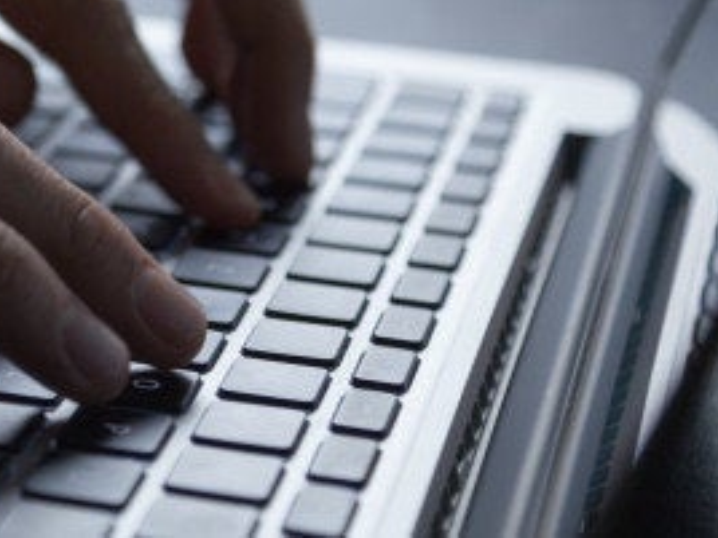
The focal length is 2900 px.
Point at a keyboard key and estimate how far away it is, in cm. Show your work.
Pixel: (250, 426)
Opposite edges: (199, 424), (304, 429)
Size in pixels = √((304 − 199)² + (429 − 424)²) = 105 px
Physical size ≈ 1.5 cm
Depth = focal length × physical size ÷ size in pixels = 2900 × 1.5 ÷ 105 = 41.4 cm
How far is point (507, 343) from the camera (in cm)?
46.5
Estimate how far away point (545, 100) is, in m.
0.547
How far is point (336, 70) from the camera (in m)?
0.567
